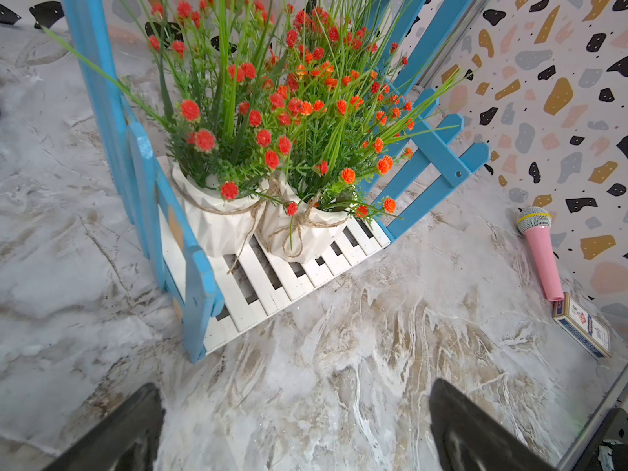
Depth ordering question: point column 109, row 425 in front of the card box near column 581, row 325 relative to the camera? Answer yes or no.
Yes
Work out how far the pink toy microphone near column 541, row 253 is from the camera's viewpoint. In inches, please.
20.2
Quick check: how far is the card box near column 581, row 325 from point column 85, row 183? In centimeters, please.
72.9
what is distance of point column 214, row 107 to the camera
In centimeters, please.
17.2
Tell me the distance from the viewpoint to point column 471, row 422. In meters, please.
0.074
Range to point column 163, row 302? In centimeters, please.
23.7
